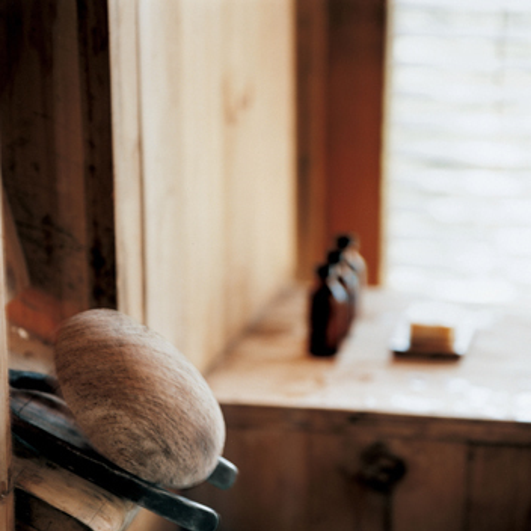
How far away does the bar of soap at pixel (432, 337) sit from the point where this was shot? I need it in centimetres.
241.0 centimetres
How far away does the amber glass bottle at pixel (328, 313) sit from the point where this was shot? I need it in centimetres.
239.5 centimetres
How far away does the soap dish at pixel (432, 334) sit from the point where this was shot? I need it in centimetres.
241.1 centimetres
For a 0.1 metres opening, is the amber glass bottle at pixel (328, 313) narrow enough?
yep
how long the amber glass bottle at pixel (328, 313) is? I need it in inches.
6.1 inches
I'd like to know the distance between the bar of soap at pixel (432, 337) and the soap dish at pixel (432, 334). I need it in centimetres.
0.6 centimetres
